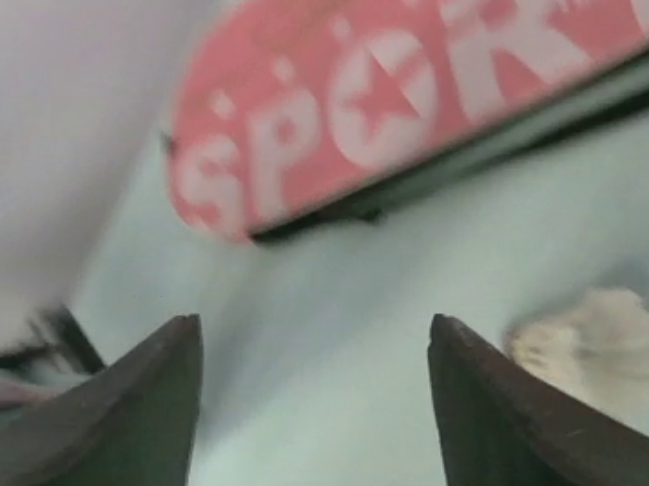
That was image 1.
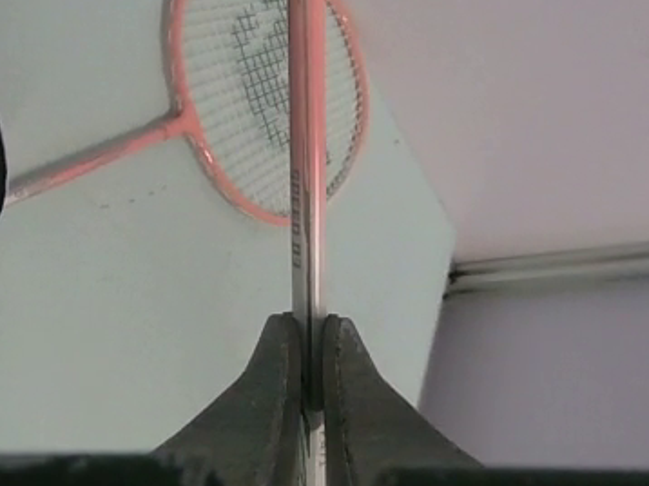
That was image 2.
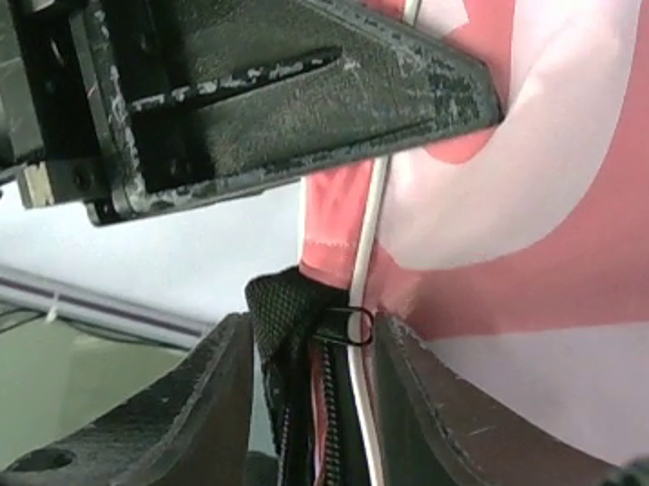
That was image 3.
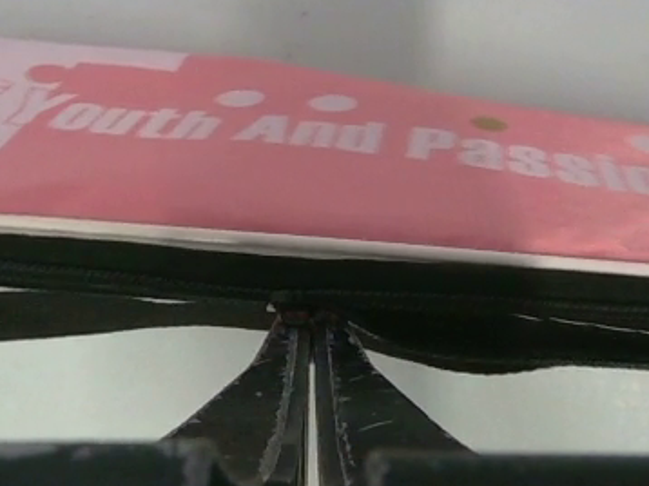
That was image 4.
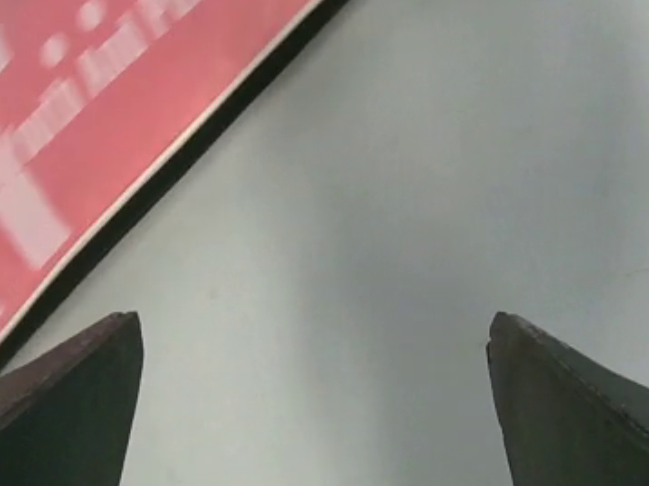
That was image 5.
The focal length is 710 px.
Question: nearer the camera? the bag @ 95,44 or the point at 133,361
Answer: The point at 133,361 sits closer.

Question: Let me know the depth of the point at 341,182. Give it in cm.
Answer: About 29.3 centimetres.

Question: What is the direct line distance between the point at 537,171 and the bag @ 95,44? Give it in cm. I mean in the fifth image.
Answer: Just about 20.0 centimetres.

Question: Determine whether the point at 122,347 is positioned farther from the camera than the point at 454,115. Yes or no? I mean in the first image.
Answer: yes

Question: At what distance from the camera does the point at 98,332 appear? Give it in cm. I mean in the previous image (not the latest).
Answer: It's 29.3 centimetres away.

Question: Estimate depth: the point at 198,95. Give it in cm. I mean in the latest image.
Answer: Roughly 29.5 centimetres.

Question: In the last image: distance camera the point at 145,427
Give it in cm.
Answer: 34.1 centimetres or so.

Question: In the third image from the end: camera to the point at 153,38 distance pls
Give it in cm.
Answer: 17.2 centimetres, roughly.

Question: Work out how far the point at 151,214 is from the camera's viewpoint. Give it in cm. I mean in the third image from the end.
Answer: The camera is 17.2 centimetres from the point at 151,214.

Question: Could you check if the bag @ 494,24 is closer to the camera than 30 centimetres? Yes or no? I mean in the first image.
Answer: no

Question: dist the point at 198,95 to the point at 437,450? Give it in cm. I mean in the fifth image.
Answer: Around 17.1 centimetres, point to point.

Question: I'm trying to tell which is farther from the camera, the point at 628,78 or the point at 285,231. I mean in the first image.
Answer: Looks like the point at 285,231.

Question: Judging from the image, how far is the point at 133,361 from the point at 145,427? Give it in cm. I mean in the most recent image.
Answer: Close to 21.1 centimetres.

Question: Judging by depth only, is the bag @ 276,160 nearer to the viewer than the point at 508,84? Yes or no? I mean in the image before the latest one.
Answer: yes

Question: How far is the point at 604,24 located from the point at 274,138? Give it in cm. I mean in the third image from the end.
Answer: My estimate is 7.5 centimetres.

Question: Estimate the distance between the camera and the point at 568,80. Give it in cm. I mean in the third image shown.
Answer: The depth is 14.8 centimetres.

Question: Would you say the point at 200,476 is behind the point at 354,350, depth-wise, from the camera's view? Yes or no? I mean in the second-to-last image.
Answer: no

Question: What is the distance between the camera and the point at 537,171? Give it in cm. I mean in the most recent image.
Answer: It's 25.8 centimetres away.

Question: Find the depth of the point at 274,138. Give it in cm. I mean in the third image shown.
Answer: Estimated at 16.7 centimetres.

